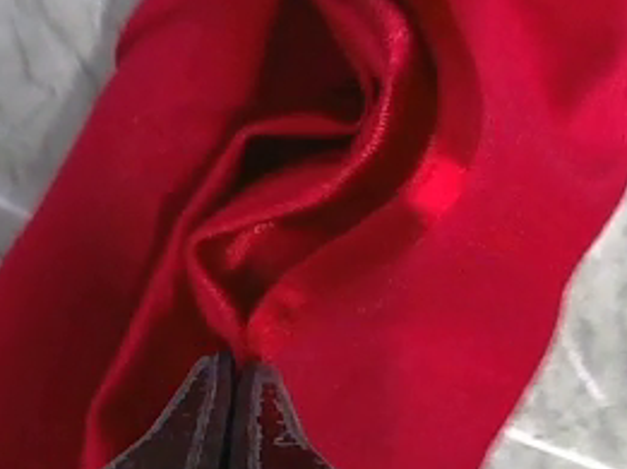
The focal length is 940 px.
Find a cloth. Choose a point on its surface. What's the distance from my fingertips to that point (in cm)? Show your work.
Where the fingertips would meet: at (242, 387), depth ≈ 14.9 cm
Cloth: at (344, 171), depth ≈ 15.2 cm
Forward = object depth - fingertip depth = 15.2 - 14.9 = 0.3 cm
Right of the fingertips ≈ 1.6 cm
Down from the fingertips ≈ -3.4 cm
Distance = √(forward² + right² + down²) = √(0.3² + 1.6² + (-3.4)²) = 3.8 cm
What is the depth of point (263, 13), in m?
0.157
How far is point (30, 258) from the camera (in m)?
0.155
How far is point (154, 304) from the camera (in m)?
0.155
